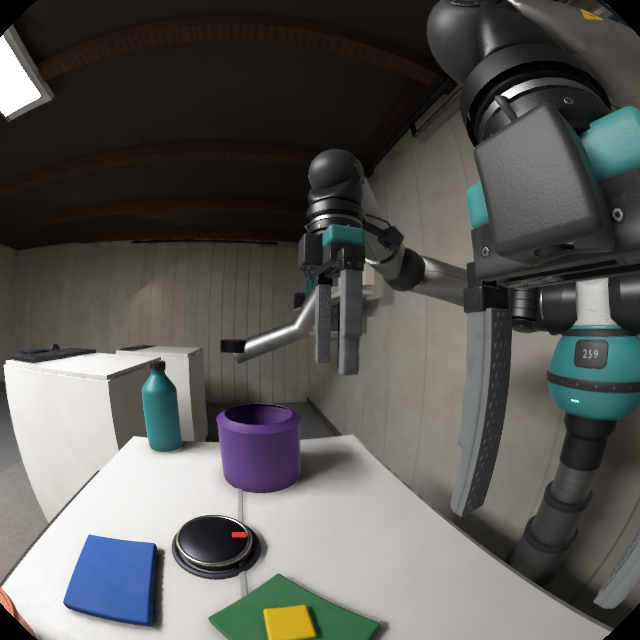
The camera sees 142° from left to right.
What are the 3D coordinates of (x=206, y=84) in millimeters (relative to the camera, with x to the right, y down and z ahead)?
(-683, -1417, 976)

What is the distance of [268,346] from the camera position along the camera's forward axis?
2.072 metres

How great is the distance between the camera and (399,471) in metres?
1.451

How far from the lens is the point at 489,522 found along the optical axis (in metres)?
0.697

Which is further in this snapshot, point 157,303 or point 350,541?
point 157,303

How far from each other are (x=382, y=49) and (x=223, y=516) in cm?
172.7

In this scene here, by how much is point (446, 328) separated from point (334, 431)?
6.556ft

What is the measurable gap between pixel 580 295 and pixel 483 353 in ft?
1.400

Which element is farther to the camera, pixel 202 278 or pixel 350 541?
pixel 202 278

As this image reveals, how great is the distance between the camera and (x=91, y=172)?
1.480 meters

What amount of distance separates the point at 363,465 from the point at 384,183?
187.6 cm

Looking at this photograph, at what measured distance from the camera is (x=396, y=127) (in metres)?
1.346

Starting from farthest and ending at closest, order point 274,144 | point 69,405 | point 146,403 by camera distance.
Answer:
1. point 274,144
2. point 69,405
3. point 146,403

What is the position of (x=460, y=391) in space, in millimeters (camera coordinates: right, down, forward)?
(654, 333, 1045)

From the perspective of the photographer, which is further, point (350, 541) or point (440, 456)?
point (440, 456)

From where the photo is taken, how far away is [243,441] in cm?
43.0

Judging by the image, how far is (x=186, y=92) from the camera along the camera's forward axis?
1000 mm

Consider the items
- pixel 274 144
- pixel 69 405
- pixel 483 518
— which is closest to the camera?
pixel 69 405

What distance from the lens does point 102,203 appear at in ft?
6.866

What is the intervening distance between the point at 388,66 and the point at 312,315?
5.960 feet

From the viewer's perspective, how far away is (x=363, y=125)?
145.5cm

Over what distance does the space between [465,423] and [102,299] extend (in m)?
4.820

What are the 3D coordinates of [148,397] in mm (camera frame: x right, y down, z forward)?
(-429, 194, 525)
